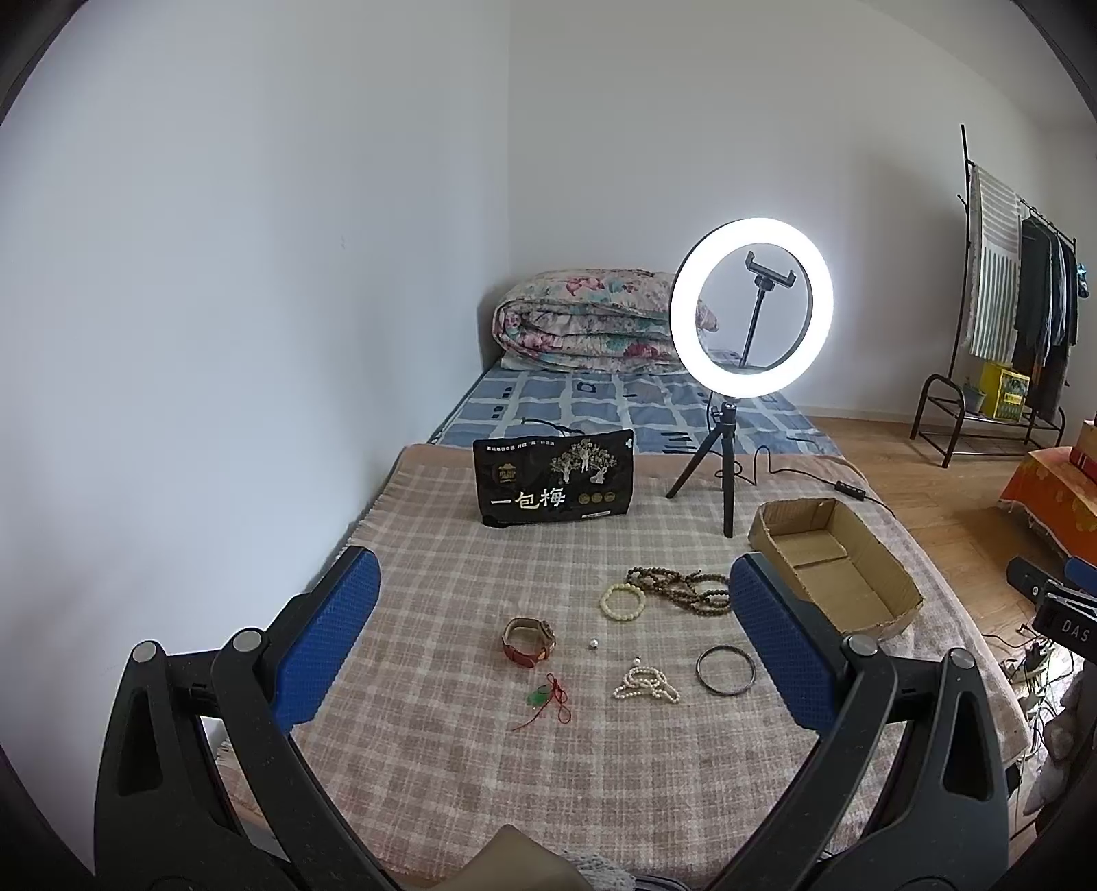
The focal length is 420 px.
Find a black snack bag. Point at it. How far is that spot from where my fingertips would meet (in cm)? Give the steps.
Where the fingertips would meet: pixel (548, 543), depth: about 13.1 cm
Black snack bag: pixel (554, 486), depth: about 63.4 cm
Forward = object depth - fingertip depth = 63.4 - 13.1 = 50.3 cm
Right of the fingertips: about 0.7 cm
Down from the fingertips: about 4.5 cm
Straight-line distance = sqrt(forward^2 + right^2 + down^2) = sqrt(50.3^2 + 0.7^2 + 4.5^2) = 50.5 cm
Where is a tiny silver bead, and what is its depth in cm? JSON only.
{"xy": [594, 643], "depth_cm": 43.8}
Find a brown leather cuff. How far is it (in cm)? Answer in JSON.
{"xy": [528, 638], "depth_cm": 45.0}
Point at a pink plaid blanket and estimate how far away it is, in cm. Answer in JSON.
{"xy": [426, 748], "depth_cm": 31.5}
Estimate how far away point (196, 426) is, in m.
0.314
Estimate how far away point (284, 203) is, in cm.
39.2
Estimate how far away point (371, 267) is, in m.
0.643
